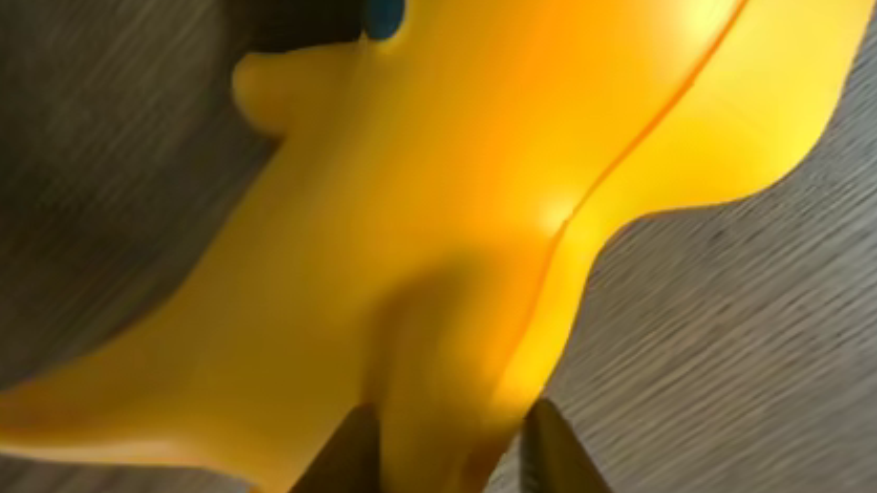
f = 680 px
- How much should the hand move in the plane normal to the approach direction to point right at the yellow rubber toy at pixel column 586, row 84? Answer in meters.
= 0.021 to the right, 0.046 up
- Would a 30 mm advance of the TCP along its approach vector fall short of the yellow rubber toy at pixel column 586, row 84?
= no
